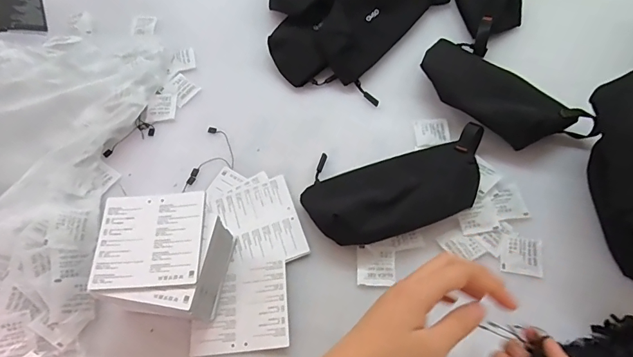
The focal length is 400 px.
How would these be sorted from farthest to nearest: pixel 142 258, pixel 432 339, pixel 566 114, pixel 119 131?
pixel 119 131 > pixel 566 114 > pixel 142 258 > pixel 432 339

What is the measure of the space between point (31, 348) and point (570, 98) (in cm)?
65.4

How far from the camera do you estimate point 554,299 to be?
39.6 centimetres

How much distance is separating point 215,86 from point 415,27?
29.9 centimetres

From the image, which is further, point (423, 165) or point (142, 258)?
point (423, 165)

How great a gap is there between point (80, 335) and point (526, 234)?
47.3cm

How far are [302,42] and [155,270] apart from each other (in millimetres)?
356

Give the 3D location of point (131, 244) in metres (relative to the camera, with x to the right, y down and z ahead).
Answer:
(-0.175, 0.062, 0.378)

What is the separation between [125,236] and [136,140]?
0.180m

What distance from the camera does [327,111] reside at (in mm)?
520

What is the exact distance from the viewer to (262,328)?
395 mm

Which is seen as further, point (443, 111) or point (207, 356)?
point (443, 111)

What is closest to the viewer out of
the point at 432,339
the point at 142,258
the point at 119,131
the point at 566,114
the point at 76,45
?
the point at 432,339

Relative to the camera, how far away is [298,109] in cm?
52.7

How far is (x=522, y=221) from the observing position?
0.436m

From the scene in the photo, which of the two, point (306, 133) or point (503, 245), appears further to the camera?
point (306, 133)

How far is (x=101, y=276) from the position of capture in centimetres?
36.4

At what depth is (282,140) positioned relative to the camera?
50.4 centimetres

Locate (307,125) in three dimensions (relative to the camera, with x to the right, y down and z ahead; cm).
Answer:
(-1.2, -6.7, 51.0)

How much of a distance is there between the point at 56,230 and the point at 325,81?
14.15 inches

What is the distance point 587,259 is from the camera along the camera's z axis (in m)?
0.416

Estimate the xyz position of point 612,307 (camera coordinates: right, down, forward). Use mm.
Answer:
(288, 126, 391)

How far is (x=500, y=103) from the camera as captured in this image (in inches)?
18.47
